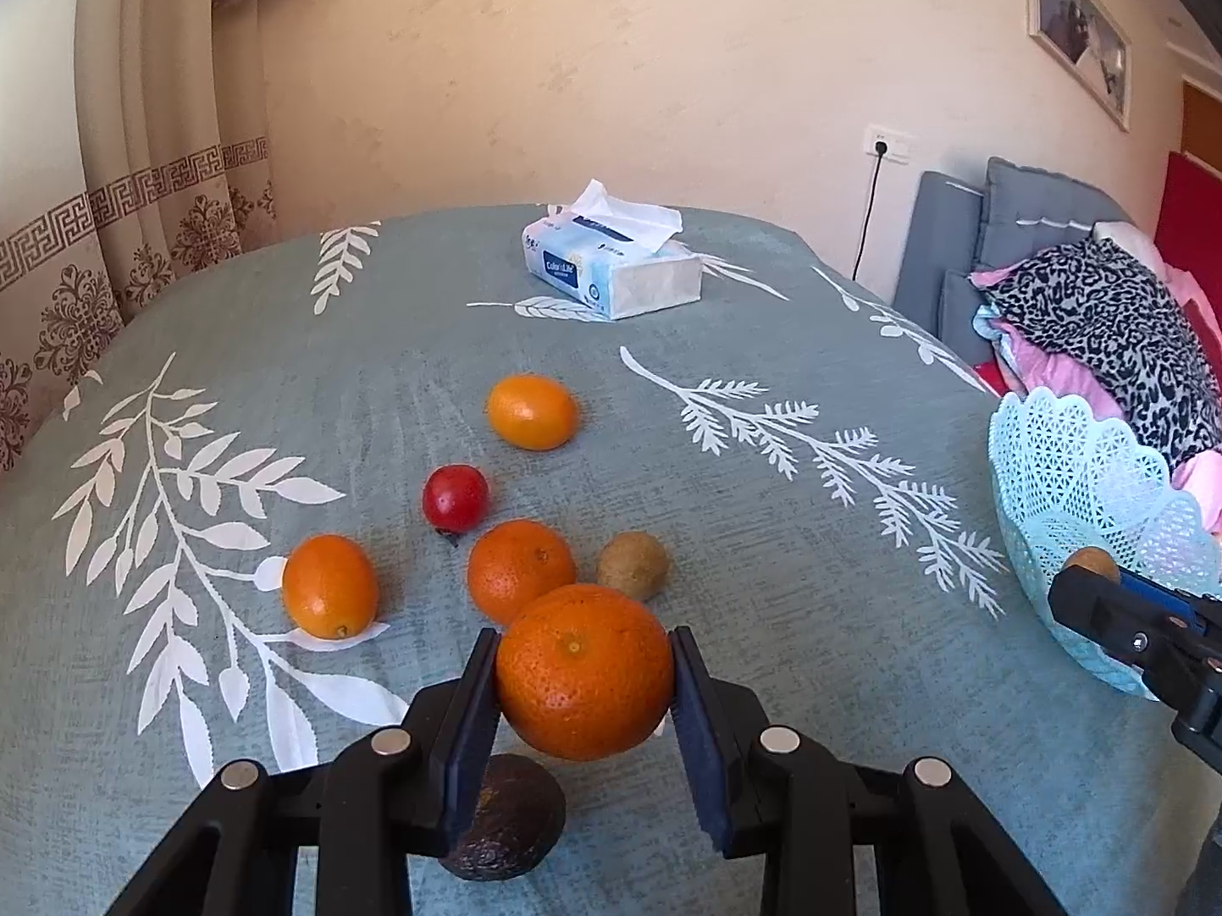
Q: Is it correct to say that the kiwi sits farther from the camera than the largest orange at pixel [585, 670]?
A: yes
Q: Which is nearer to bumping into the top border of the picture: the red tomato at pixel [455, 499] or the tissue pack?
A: the tissue pack
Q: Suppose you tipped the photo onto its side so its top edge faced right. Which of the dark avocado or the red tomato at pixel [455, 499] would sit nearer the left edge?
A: the dark avocado
